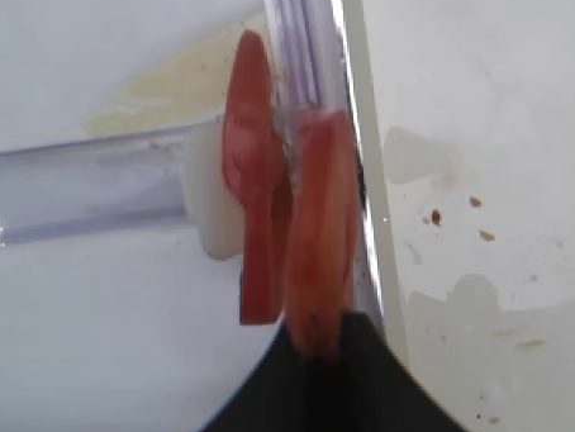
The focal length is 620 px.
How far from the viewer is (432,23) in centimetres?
21.1

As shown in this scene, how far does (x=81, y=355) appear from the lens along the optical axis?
251 mm

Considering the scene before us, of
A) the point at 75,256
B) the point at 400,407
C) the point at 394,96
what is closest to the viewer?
the point at 400,407

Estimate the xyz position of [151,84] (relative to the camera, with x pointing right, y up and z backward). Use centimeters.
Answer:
(-4.8, 4.7, -22.3)

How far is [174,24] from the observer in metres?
0.22

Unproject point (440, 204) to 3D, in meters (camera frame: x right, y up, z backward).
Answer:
(0.056, 0.004, -0.226)

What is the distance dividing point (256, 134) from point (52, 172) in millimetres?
97

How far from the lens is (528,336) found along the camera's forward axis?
236mm

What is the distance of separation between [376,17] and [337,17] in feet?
0.04

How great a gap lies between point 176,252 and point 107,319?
0.04 m

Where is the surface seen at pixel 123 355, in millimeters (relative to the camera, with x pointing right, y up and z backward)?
(-64, -55, -250)

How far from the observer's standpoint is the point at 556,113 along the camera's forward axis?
215 millimetres

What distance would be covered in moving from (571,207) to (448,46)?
7.4cm

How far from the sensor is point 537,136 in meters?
0.22

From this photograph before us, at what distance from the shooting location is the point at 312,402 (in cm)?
9.3

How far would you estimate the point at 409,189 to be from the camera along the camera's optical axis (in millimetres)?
225

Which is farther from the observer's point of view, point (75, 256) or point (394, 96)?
point (75, 256)

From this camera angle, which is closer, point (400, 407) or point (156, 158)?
point (400, 407)

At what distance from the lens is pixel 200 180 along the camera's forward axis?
175 mm

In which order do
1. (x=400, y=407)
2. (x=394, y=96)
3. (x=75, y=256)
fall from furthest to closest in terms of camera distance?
(x=75, y=256)
(x=394, y=96)
(x=400, y=407)

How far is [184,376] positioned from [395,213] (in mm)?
106

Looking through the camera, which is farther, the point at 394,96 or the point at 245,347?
the point at 245,347

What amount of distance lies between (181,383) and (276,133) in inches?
4.75
